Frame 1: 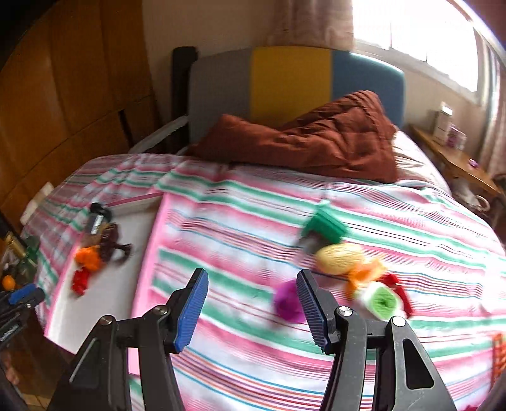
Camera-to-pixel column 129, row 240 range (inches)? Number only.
11.3

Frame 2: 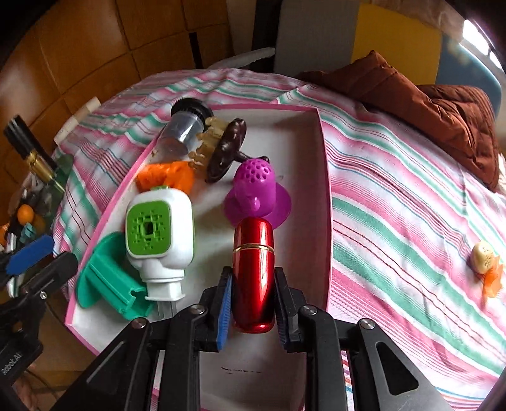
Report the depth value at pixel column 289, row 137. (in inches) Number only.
8.5

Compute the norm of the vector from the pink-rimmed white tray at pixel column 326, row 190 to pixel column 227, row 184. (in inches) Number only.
3.6

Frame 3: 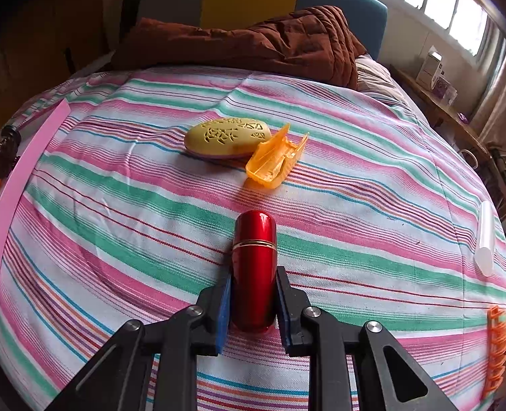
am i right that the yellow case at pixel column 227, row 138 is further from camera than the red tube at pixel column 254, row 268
Yes

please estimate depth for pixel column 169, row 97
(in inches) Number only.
9.1

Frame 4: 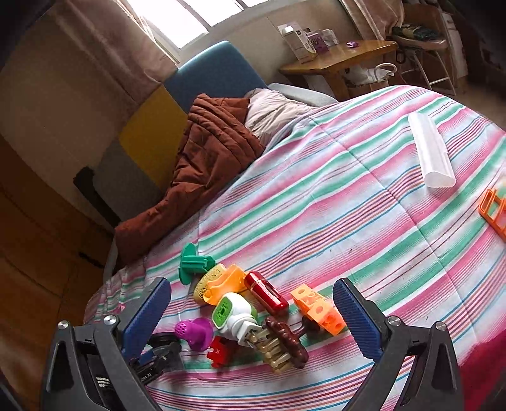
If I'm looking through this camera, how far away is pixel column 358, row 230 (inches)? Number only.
8.5

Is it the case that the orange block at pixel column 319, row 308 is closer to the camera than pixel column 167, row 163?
Yes

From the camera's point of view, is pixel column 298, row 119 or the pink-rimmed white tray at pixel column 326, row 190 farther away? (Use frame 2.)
pixel column 298, row 119

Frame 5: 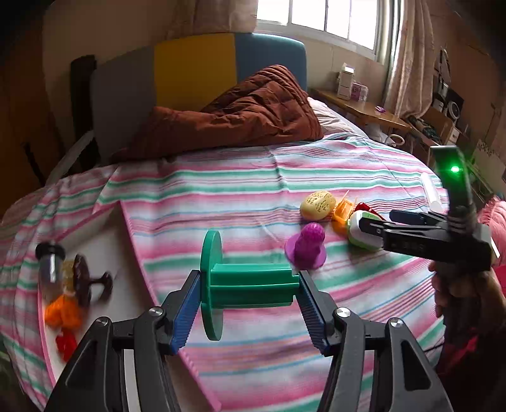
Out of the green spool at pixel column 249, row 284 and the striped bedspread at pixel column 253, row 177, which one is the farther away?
striped bedspread

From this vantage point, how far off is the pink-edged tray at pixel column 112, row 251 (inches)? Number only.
8.8

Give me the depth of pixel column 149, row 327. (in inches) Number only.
2.4

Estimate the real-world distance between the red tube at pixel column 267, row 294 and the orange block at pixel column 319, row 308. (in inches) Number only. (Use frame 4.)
3.0

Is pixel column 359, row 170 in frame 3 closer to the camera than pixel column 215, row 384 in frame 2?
No

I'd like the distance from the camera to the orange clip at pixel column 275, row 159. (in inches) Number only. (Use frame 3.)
6.3

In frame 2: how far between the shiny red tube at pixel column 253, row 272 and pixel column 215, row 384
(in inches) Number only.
3.5

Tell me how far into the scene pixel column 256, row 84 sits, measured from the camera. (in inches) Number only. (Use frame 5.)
20.4

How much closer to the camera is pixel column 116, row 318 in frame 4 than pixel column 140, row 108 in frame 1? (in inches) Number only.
40.2

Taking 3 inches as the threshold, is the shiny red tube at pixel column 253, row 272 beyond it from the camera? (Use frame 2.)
Yes

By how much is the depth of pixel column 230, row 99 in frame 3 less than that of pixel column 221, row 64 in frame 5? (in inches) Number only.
17.4

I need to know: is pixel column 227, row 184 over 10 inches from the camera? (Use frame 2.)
No

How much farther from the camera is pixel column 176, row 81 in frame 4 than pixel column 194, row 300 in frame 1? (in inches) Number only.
23.6

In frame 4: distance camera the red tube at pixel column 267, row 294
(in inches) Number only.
8.7

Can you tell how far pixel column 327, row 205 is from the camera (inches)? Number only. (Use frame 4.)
10.3

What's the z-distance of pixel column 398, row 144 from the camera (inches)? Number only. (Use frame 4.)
9.1

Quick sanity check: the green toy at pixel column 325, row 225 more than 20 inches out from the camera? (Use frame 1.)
No

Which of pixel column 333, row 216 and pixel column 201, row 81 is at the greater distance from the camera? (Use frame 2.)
pixel column 201, row 81

